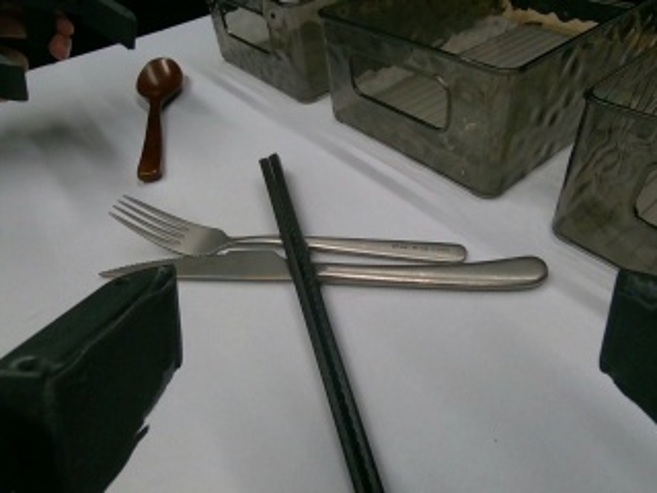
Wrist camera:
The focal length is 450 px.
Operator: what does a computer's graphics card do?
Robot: it processes and renders the images that get shown on the screen.
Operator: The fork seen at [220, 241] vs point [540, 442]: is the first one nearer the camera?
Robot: no
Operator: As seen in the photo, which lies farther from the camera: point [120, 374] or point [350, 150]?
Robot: point [350, 150]
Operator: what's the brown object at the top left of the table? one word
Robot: spoon
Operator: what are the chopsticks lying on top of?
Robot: the chopsticks are lying across the fork and the knife.
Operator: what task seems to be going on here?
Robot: sorting cutlery into bins
